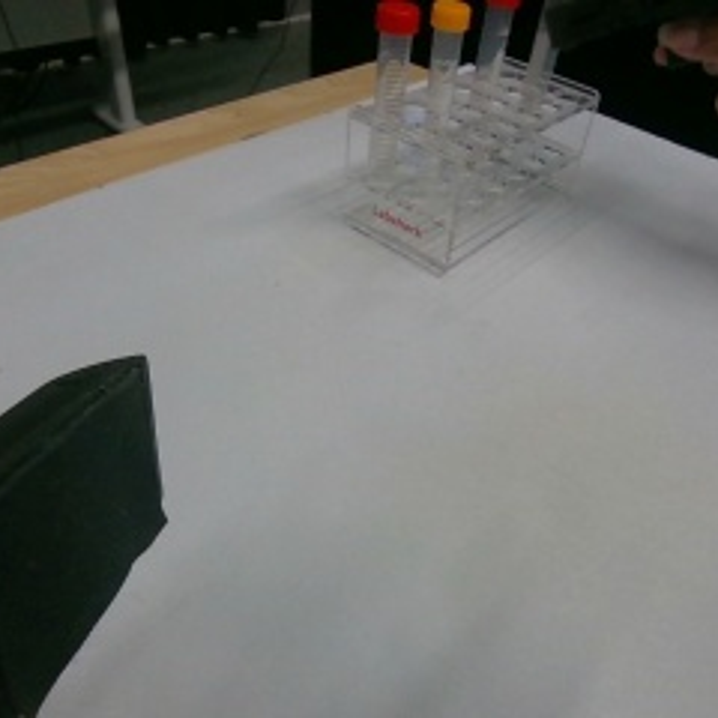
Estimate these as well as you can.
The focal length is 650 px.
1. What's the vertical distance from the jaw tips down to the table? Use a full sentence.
The tool tip's height over the table is 5.4 inches.
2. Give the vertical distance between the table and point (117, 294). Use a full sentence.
Point (117, 294) is 0.0 inches above the table.
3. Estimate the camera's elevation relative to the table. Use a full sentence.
The camera is 8.6 inches above the table.
